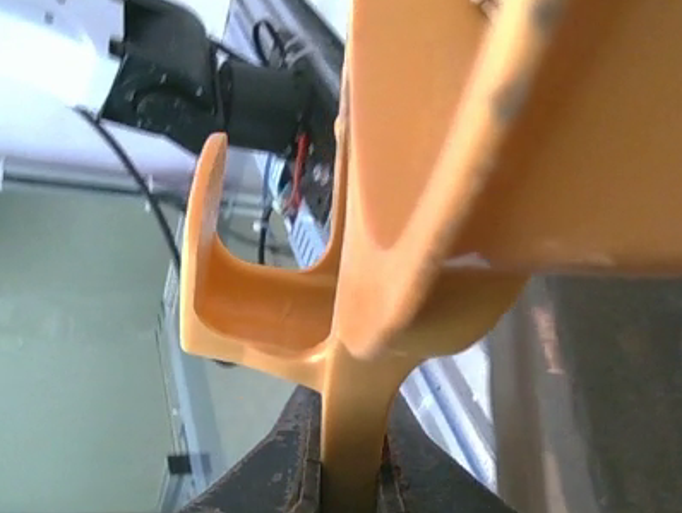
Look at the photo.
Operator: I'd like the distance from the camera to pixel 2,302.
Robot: 0.932 metres.
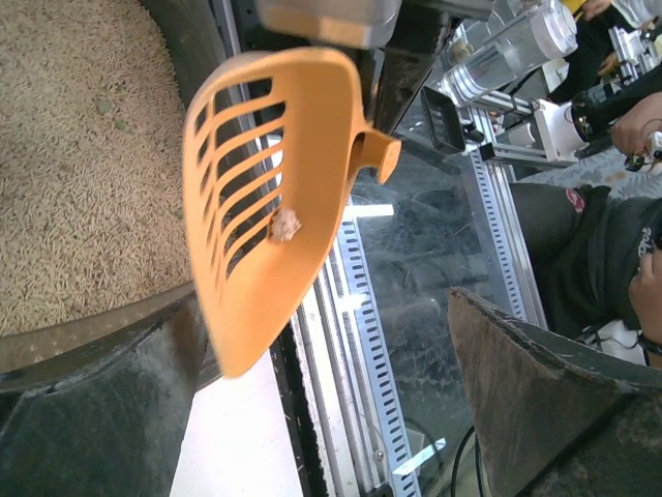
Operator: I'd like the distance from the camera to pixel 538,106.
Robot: 0.937 metres.
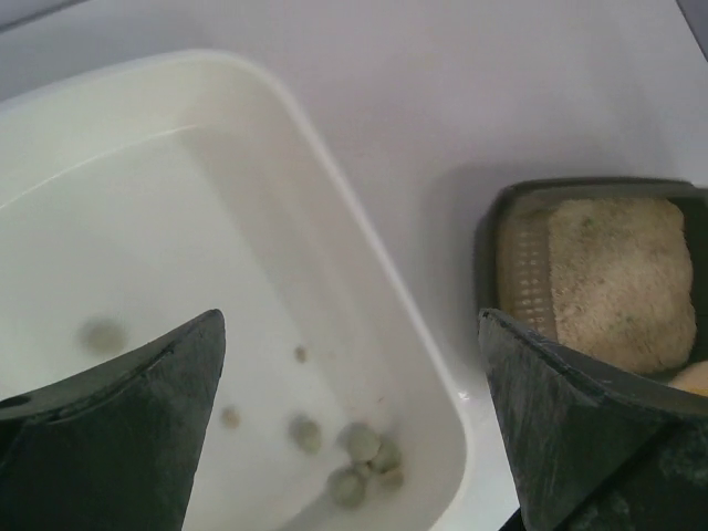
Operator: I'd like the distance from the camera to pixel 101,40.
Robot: 0.400 metres.
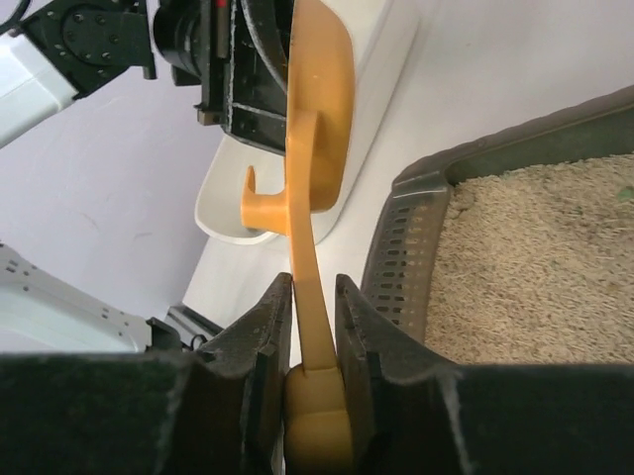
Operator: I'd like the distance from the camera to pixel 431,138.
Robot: 0.454 metres.
